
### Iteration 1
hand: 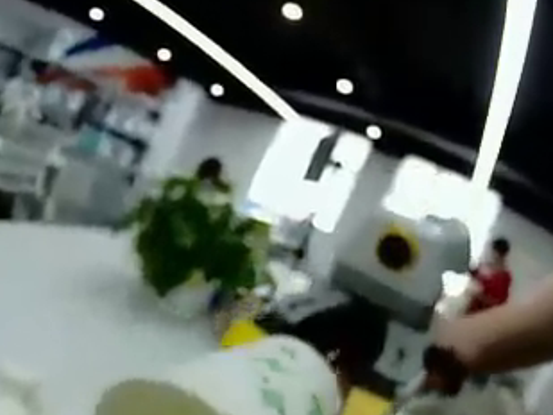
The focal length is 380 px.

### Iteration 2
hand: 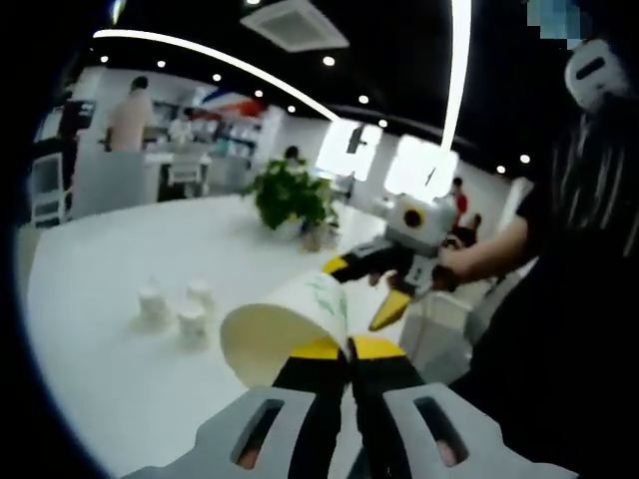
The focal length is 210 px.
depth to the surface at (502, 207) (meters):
4.32
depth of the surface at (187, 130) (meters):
3.27
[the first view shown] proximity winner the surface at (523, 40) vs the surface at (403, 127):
surface at (523, 40)
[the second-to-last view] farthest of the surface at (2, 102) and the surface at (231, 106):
surface at (231, 106)
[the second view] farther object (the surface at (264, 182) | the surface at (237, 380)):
surface at (264, 182)
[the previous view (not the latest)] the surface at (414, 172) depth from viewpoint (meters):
5.52
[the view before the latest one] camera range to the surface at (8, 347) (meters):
0.45
